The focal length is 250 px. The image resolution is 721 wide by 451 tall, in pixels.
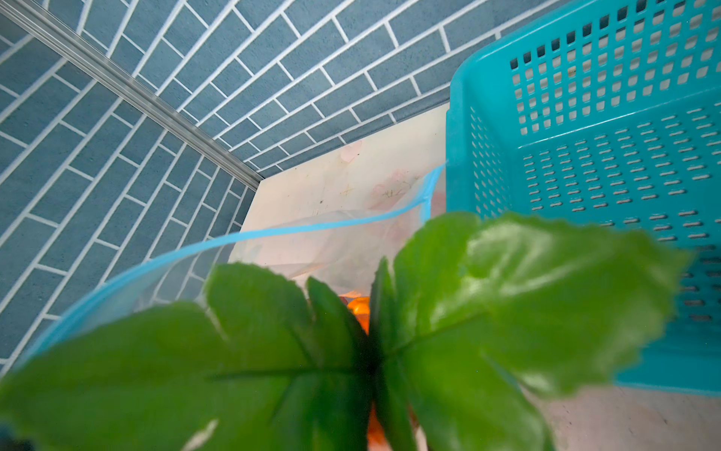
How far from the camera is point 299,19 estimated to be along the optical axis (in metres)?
0.37

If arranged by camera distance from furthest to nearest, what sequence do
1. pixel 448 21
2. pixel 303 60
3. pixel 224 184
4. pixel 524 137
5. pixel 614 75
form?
pixel 224 184 → pixel 303 60 → pixel 448 21 → pixel 524 137 → pixel 614 75

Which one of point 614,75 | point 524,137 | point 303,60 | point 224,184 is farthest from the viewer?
point 224,184

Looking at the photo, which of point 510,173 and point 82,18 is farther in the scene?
point 82,18

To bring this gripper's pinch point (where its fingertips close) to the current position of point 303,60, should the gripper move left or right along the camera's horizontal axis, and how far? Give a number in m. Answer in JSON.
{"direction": "left", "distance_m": 0.103}

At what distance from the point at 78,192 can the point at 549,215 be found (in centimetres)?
71.0

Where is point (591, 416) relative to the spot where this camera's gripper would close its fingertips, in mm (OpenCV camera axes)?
(157, 66, 81)

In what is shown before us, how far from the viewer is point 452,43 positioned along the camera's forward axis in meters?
0.36

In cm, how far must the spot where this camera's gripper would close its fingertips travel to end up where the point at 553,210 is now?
24.7

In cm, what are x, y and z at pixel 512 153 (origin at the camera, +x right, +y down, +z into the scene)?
(16.7, -8.9, 29.3)

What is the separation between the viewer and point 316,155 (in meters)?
0.61

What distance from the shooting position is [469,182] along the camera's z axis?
19.0 cm

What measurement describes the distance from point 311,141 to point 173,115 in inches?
12.10

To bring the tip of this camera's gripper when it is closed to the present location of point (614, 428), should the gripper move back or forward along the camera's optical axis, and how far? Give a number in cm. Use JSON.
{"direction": "forward", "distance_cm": 7.3}

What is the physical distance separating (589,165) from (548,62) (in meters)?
0.10

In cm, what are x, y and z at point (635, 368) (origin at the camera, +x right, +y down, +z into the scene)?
(11.1, 5.1, 10.5)

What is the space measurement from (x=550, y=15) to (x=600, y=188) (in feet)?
0.48

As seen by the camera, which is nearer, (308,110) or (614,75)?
(614,75)

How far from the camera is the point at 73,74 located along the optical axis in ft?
1.50

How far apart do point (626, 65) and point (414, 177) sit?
0.22m

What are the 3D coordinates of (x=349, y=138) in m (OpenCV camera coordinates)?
(-0.036, -0.194, 0.541)

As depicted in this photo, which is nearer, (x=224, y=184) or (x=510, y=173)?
(x=510, y=173)

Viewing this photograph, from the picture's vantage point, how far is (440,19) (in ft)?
1.11

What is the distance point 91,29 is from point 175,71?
0.410 ft

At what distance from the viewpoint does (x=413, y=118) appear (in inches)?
16.88

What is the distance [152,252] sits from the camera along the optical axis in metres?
0.52

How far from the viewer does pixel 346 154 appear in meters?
0.50
